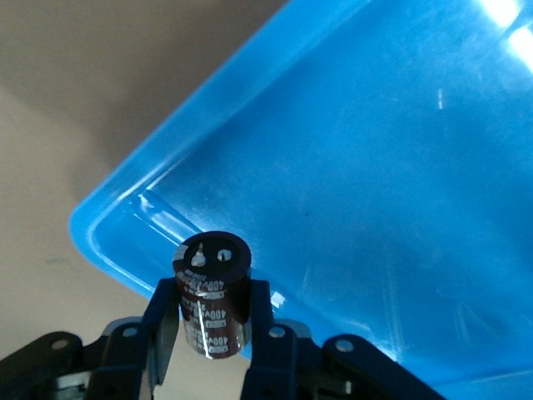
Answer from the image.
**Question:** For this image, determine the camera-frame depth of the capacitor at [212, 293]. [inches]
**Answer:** around 5.4 inches

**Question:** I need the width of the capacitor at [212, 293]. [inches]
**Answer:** around 1.1 inches

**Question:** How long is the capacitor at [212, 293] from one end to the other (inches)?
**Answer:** around 2.0 inches

